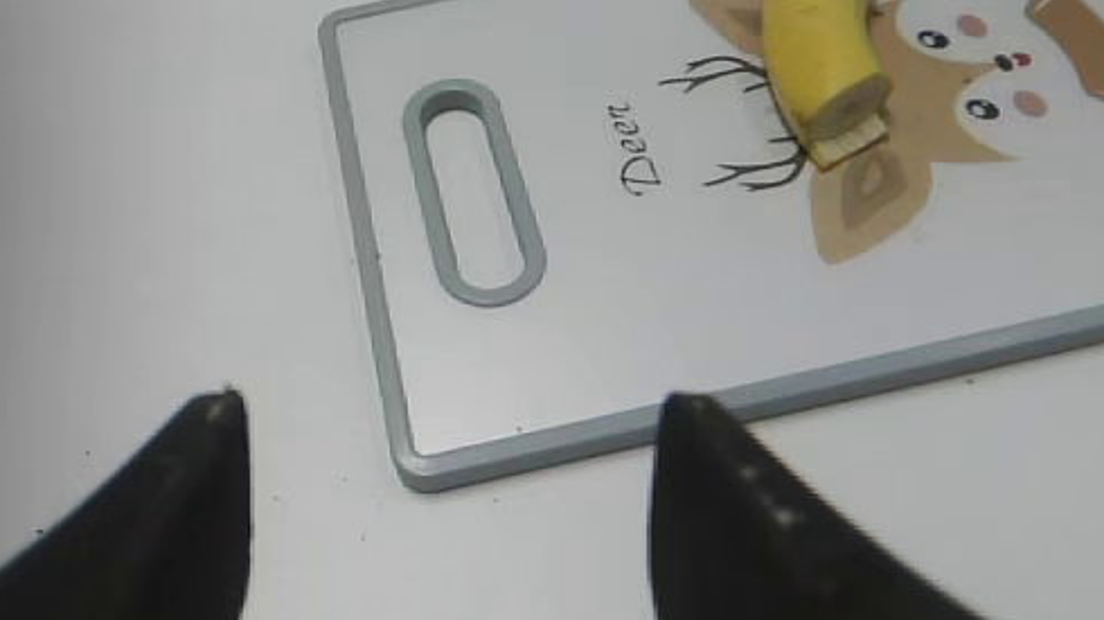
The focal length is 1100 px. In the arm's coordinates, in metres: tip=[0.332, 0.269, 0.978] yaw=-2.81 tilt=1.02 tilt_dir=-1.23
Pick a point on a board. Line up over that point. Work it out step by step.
Board: pixel (602, 355)
Where the gripper would land: below the image
Offset right in the image ≈ 0.054 m
Offset up in the image ≈ 0.132 m
Image right, in the arm's axes = (cos(yaw), sin(yaw)) = (cos(-2.81), sin(-2.81)) = (-0.946, -0.326)
Image up, in the arm's axes = (-sin(yaw), cos(yaw)) = (0.326, -0.946)
Move = offset right × image right + offset up × image up = 0.054 × (-0.946, -0.326) + 0.132 × (0.326, -0.946) = (-0.008, -0.142) m
New position = tip + move = (0.332, 0.269) + (-0.008, -0.142) = (0.324, 0.127) m
Length of the move = √((-0.008)² + (-0.142)²) = 0.142 m
Already lined up (within 0.02 m)? 0.142 ≥ 0.02, so no
